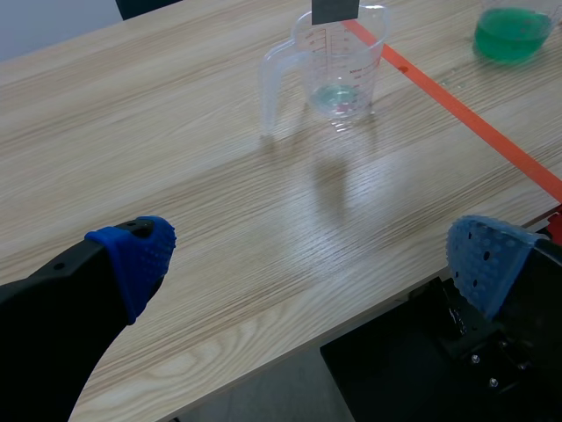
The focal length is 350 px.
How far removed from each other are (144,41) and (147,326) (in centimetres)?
44.3

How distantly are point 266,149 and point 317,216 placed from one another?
0.336ft

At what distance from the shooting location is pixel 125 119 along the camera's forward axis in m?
0.425

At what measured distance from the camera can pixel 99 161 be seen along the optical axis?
0.390 metres

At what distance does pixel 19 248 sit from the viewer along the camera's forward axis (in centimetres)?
33.6

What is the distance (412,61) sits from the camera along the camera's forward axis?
42.3cm

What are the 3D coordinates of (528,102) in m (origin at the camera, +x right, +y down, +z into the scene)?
(0.259, -0.122, 0.362)

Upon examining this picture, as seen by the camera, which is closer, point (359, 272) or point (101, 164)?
point (359, 272)

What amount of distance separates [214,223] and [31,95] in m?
0.370

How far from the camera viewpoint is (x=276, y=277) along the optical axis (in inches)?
11.40

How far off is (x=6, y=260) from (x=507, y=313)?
1.331ft

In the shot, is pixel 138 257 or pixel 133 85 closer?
pixel 138 257

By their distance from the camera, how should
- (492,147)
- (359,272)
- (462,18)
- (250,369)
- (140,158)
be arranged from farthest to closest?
(462,18) → (140,158) → (492,147) → (359,272) → (250,369)

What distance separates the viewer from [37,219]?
1.160 ft

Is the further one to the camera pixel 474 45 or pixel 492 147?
pixel 474 45

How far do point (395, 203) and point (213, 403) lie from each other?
2.564ft

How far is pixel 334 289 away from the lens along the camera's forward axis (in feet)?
0.912

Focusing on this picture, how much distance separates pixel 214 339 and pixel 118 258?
20.0 cm

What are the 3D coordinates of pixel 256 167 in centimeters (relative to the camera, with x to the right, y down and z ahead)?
(-2.8, -5.2, 35.7)

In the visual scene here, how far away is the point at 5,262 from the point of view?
328 millimetres

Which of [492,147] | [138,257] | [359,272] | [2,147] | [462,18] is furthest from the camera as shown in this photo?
[462,18]

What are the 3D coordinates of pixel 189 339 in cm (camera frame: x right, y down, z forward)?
(-7.4, 9.6, 27.0)

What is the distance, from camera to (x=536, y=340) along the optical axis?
0.075m
